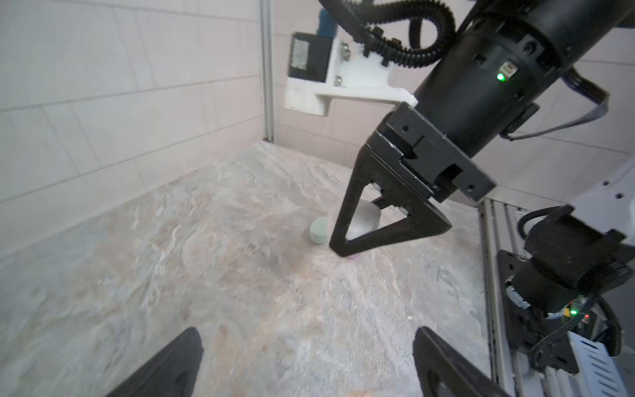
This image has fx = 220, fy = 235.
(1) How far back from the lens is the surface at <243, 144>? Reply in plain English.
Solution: The surface at <243, 144> sits 79.6 cm from the camera.
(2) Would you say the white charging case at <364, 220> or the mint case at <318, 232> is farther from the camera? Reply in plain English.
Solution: Of the white charging case at <364, 220> and the mint case at <318, 232>, the one with the larger depth is the mint case.
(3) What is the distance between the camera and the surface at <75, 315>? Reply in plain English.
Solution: The distance from the camera to the surface at <75, 315> is 29.1 cm.
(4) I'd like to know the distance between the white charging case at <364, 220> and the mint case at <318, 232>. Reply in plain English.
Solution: Between the white charging case at <364, 220> and the mint case at <318, 232>, the distance is 26.1 cm.
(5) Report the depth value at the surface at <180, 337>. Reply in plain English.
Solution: The surface at <180, 337> has a depth from the camera of 7.9 cm.
